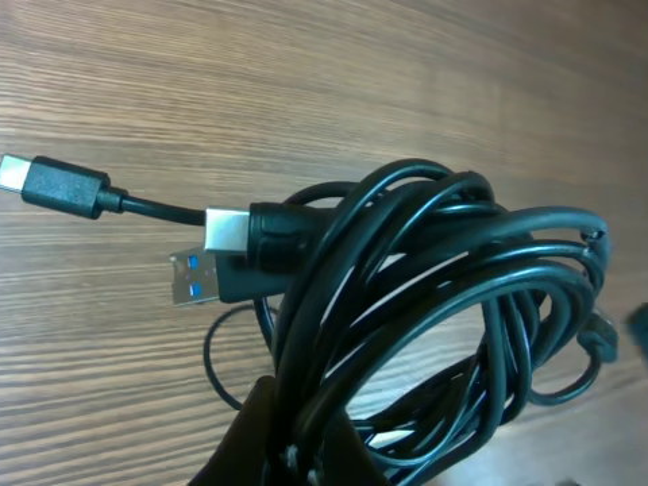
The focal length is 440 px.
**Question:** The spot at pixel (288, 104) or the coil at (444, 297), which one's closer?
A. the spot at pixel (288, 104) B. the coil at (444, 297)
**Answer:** B. the coil at (444, 297)

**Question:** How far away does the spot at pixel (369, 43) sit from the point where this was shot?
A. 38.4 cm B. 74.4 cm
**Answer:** A. 38.4 cm

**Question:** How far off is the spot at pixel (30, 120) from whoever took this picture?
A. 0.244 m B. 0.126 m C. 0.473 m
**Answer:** A. 0.244 m

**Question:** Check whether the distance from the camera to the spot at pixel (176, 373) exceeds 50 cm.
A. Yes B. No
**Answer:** B. No

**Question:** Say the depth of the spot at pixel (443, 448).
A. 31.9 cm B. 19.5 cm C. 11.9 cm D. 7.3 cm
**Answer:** C. 11.9 cm

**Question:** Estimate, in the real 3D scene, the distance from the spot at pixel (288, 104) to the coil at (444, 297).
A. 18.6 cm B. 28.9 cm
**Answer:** B. 28.9 cm

